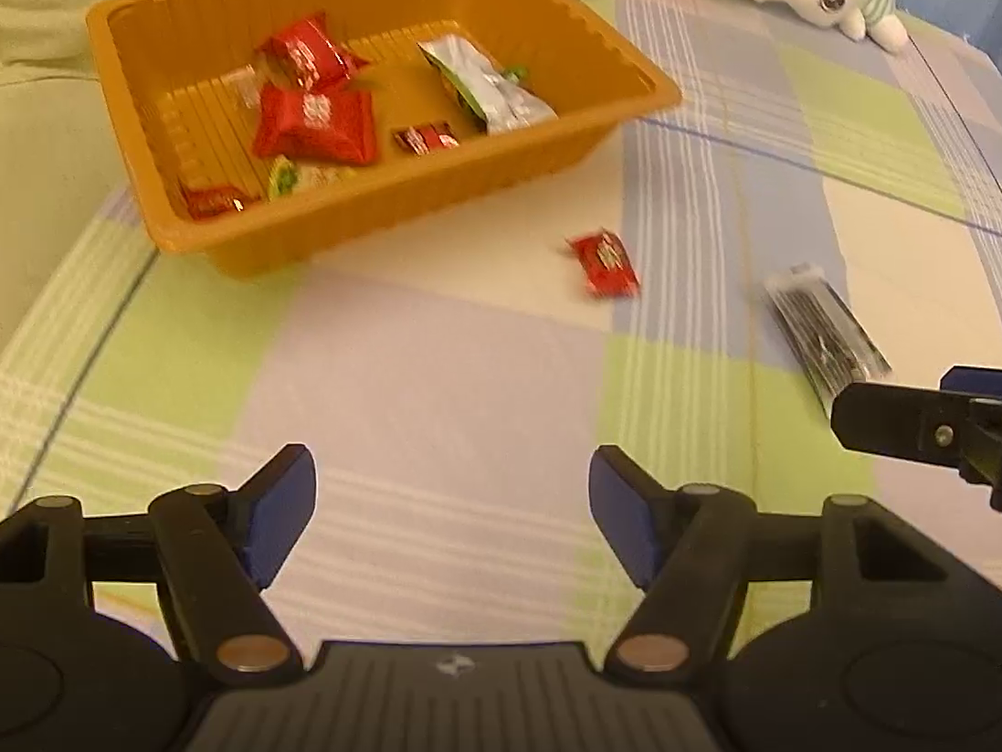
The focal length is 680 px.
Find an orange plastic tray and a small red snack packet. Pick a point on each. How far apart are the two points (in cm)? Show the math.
Orange plastic tray: pixel (599, 28), depth ≈ 36.6 cm
Small red snack packet: pixel (602, 263), depth ≈ 32.1 cm
Offset in the image plane ≈ 13.8 cm
Depth offset = 36.6 - 32.1 = 4.5 cm
Total distance = √(offset in the image plane² + depth offset²) = √(13.8² + 4.5²) = 14.5 cm
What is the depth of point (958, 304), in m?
0.36
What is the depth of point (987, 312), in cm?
36.3
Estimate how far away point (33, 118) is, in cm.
84.8
